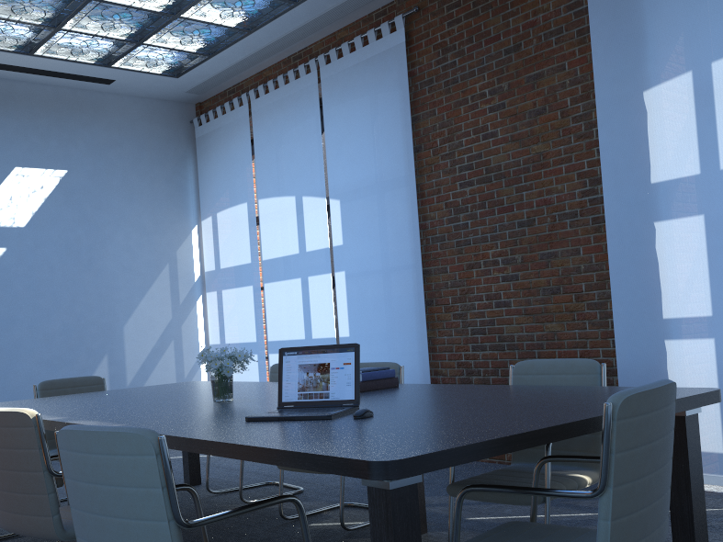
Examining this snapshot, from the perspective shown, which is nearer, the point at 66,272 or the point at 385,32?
the point at 385,32

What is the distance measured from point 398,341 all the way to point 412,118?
1.94m

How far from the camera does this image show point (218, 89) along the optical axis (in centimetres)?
952

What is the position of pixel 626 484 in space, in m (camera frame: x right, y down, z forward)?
(0.76, 0.62, 2.31)

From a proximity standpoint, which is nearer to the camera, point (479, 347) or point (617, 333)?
point (617, 333)

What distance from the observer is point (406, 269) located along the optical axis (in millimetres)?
7020

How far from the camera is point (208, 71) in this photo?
348 inches

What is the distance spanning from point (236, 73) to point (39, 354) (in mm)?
3645

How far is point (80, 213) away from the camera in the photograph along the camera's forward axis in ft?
29.6

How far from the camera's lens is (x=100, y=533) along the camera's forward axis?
96.3 inches

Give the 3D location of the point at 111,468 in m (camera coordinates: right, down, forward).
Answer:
(-0.72, 0.57, 2.36)

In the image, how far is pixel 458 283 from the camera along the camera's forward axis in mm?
6647

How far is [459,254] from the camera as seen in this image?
6.63 metres

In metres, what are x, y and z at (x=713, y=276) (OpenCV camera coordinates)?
(2.13, 0.03, 4.89)

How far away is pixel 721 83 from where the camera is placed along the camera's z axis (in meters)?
4.85

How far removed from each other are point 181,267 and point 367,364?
5.03 metres

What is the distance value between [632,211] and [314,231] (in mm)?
3535

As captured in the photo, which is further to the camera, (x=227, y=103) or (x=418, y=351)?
(x=227, y=103)

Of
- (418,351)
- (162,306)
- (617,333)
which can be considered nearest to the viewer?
(617,333)

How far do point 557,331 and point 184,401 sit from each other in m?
2.78

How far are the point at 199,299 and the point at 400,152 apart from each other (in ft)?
12.5

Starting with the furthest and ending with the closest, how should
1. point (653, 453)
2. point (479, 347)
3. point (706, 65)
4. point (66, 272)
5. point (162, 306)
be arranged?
point (162, 306)
point (66, 272)
point (479, 347)
point (706, 65)
point (653, 453)

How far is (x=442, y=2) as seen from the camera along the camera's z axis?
676 cm
